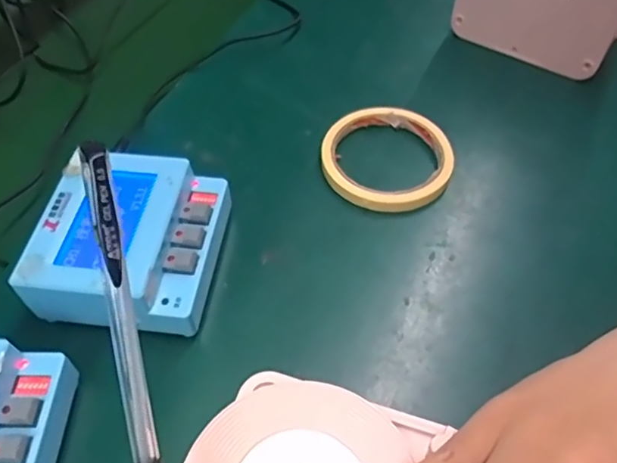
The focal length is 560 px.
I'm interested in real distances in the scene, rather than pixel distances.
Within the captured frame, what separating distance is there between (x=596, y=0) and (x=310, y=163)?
238 millimetres

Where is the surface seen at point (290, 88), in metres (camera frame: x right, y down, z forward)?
(-0.015, -0.118, 0.464)

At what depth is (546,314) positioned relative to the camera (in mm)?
340

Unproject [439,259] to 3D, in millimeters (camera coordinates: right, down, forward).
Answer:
(84, 18, 360)

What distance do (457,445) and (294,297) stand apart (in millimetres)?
147

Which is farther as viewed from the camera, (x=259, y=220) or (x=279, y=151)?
(x=279, y=151)

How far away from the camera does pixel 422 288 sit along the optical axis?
347mm

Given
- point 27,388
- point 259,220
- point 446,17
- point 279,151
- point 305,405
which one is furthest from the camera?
point 446,17

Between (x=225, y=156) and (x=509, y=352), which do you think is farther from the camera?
(x=225, y=156)

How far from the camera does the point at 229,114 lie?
44.7 cm

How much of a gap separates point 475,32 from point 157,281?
0.35 metres

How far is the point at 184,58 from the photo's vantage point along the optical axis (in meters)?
0.48

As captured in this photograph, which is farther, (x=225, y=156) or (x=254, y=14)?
(x=254, y=14)

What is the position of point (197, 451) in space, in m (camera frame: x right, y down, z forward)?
(-0.048, 0.095, 0.244)

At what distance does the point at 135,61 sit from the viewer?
1.581ft

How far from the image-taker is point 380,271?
35.3cm

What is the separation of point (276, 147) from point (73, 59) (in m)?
0.23

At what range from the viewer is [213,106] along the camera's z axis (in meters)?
0.45

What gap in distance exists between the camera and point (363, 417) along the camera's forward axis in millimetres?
253

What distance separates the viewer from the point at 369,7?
1.746 feet

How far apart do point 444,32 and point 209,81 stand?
8.44 inches

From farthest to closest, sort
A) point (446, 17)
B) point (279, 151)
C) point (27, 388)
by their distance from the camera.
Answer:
1. point (446, 17)
2. point (279, 151)
3. point (27, 388)

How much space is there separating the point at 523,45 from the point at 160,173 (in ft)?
1.03
